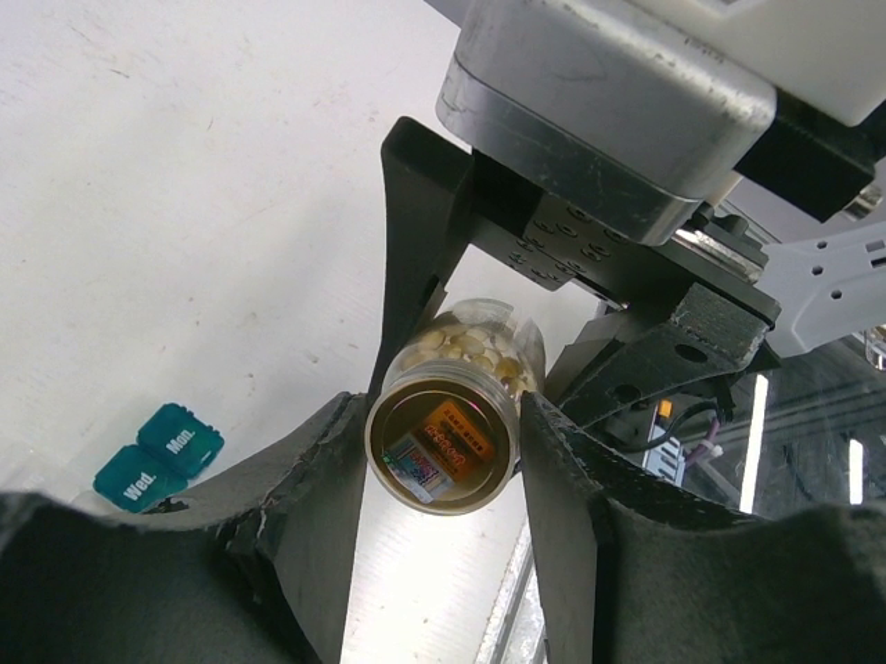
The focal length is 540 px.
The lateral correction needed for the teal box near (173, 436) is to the left.
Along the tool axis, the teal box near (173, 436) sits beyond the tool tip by 6.3 centimeters.
